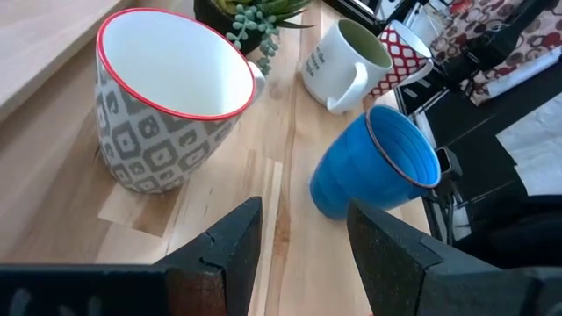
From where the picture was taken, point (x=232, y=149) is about 280 mm away.
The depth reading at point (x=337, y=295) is 251 mm.
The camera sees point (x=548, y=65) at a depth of 1806 mm.
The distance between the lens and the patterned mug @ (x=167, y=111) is 132 mm.
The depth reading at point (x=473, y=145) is 2113 mm.
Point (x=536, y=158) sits 1709 mm from the camera.
